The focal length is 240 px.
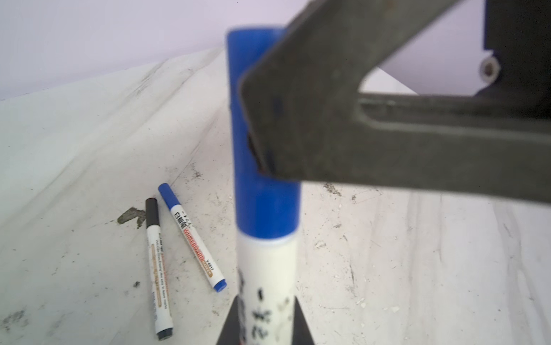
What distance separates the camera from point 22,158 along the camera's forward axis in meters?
0.291

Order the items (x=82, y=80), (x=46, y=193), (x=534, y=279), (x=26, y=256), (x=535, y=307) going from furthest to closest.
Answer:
(x=82, y=80)
(x=534, y=279)
(x=535, y=307)
(x=46, y=193)
(x=26, y=256)

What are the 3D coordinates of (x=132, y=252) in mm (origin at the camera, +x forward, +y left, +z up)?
(252, 153, -80)

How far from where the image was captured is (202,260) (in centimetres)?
24.7

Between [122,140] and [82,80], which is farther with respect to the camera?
[82,80]

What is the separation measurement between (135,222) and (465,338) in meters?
0.375

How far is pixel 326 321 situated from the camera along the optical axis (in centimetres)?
24.6

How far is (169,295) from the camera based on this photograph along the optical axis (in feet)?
0.772

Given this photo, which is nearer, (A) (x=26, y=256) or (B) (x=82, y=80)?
(A) (x=26, y=256)

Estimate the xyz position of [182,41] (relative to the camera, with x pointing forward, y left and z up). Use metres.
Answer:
(0.460, 0.181, 0.236)

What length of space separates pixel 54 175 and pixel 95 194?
6.0cm

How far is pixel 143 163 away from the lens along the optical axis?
317 millimetres

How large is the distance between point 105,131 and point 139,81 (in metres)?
0.117

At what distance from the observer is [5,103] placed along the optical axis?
1.098 feet

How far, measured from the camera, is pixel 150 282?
0.239 m

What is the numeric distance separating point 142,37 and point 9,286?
37.3 cm

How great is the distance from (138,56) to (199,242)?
0.354 m

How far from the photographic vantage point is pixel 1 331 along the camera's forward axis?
0.198 meters

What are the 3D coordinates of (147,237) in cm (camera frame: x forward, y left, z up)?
(25.4, 13.7, -6.5)

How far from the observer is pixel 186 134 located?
1.177ft

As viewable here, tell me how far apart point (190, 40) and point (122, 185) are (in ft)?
1.022

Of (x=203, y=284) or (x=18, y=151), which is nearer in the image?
(x=203, y=284)

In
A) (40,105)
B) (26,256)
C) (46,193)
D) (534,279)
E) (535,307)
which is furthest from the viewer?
(40,105)
